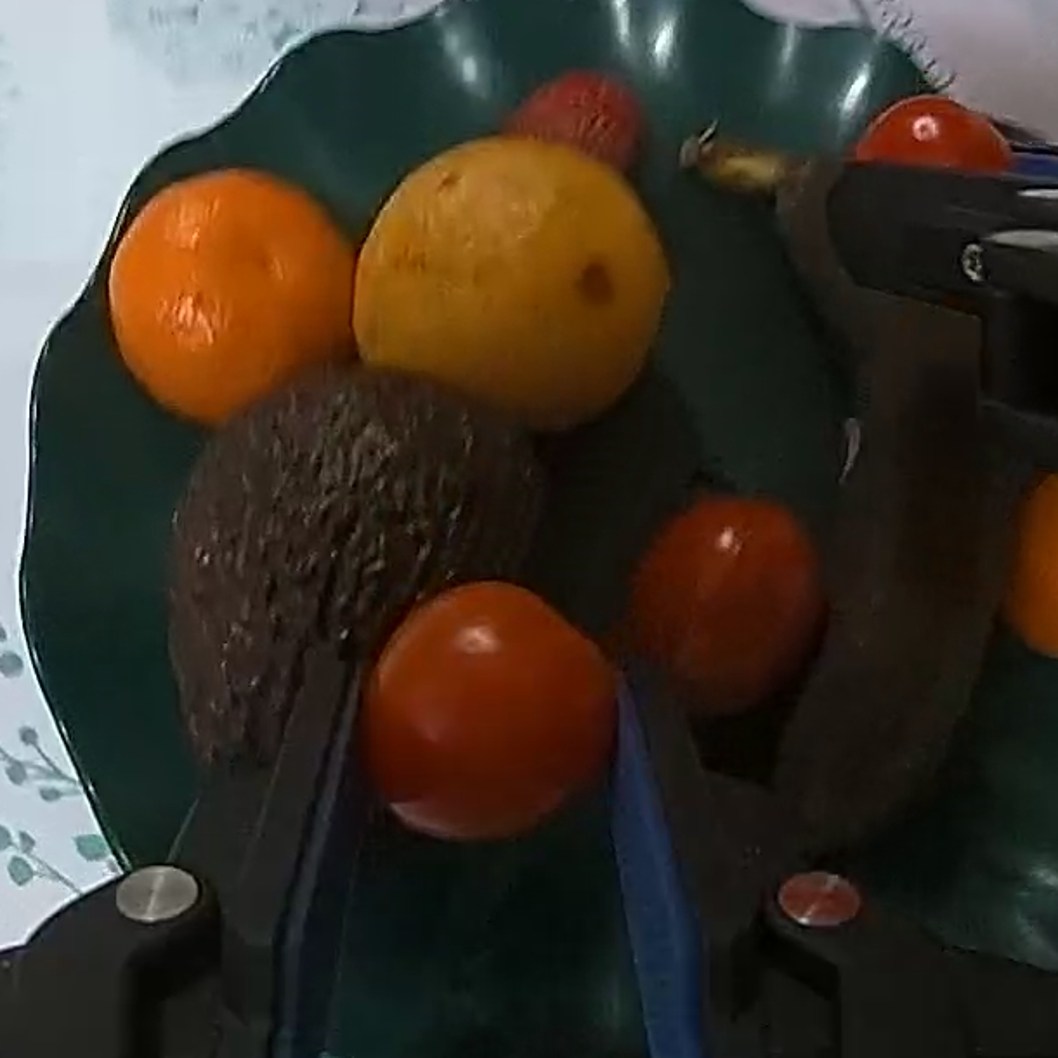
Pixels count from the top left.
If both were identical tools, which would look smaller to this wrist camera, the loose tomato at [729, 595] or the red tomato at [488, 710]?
The loose tomato
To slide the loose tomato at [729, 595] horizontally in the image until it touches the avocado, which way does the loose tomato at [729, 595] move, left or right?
Left
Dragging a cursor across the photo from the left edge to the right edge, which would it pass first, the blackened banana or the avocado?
The avocado
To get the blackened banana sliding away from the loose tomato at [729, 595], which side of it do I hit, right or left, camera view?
Left
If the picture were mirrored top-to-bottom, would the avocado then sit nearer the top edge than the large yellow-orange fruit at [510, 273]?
Yes
